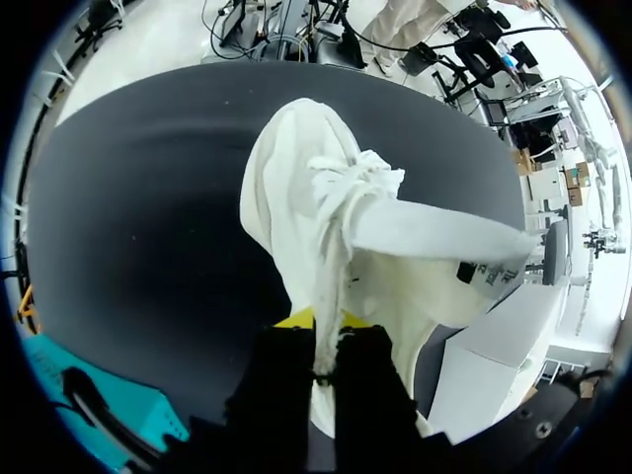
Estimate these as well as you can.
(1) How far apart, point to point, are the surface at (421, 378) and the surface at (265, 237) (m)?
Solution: 0.311 m
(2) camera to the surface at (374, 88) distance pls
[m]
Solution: 0.235 m
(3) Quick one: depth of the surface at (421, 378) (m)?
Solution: 0.237 m
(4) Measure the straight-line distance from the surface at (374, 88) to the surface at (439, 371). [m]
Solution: 0.458 m
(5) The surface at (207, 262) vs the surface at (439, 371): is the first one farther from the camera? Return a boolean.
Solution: false
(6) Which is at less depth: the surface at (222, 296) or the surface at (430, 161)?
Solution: the surface at (222, 296)
